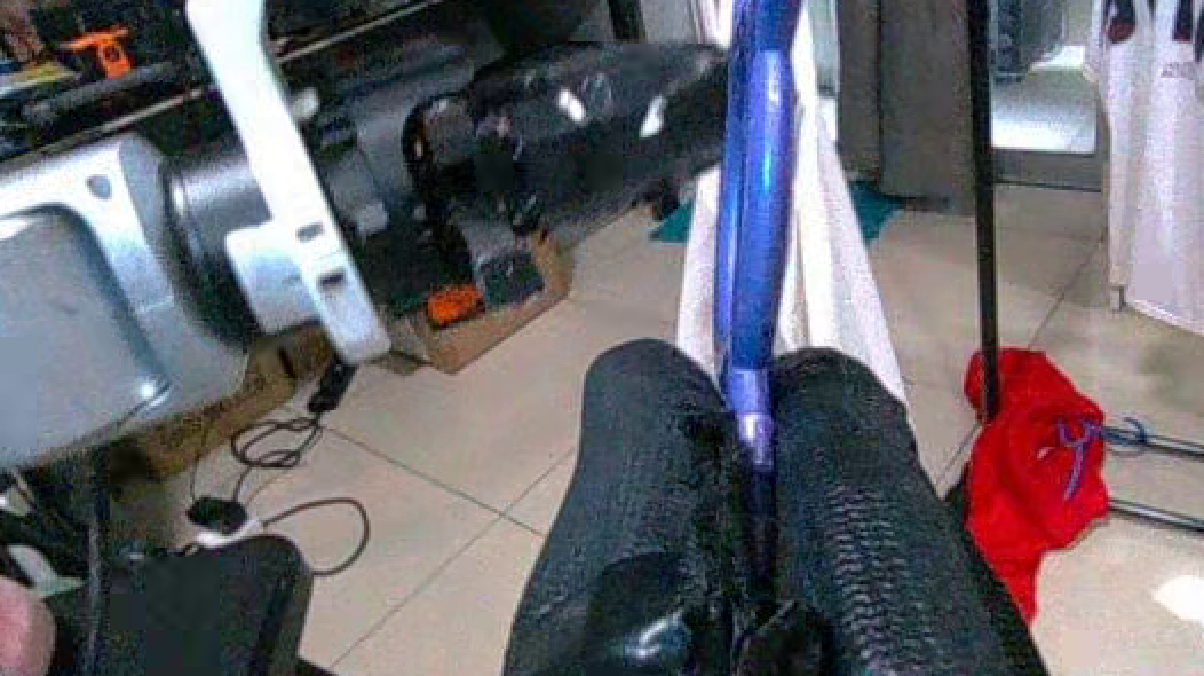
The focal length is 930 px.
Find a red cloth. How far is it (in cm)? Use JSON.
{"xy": [1038, 489], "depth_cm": 108.4}
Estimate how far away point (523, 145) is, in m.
0.18
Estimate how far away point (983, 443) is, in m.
1.16
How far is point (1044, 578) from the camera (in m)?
1.03
